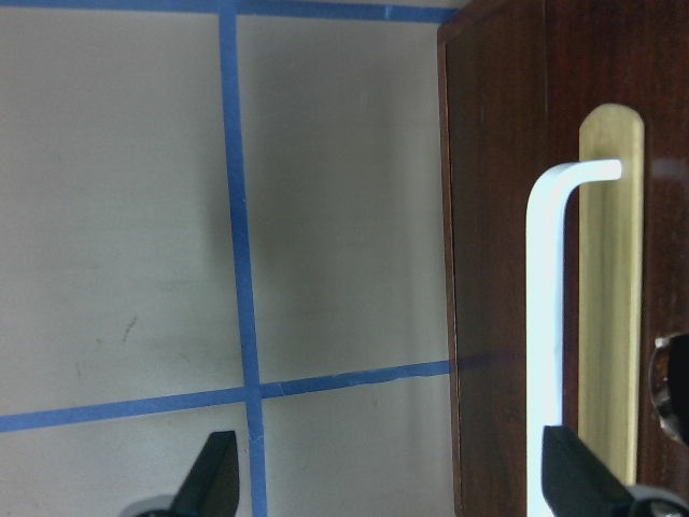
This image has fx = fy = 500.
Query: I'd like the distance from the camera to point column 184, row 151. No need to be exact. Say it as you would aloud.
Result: Thirty centimetres
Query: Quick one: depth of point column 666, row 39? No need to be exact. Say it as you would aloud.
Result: Sixteen centimetres
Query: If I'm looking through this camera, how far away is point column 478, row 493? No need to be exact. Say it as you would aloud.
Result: Thirty-three centimetres
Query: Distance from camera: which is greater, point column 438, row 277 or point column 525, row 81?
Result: Point column 438, row 277
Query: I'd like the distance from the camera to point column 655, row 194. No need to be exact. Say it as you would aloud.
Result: Seventeen centimetres
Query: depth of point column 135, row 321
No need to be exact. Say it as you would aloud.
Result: Thirty centimetres
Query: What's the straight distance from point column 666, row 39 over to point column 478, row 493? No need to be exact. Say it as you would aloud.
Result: Twenty-nine centimetres
